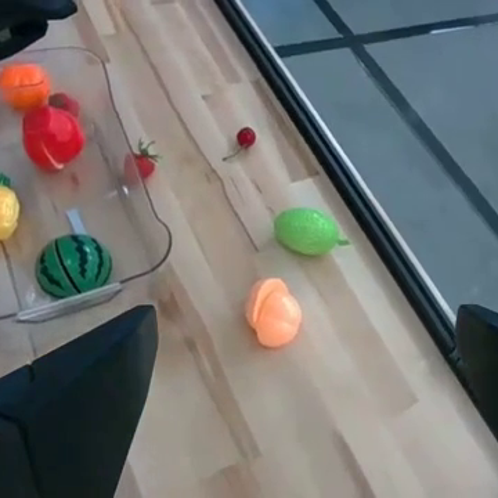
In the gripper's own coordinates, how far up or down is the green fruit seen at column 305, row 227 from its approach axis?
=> down: 8.8 centimeters
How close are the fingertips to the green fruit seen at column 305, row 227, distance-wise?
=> 35.8 centimeters
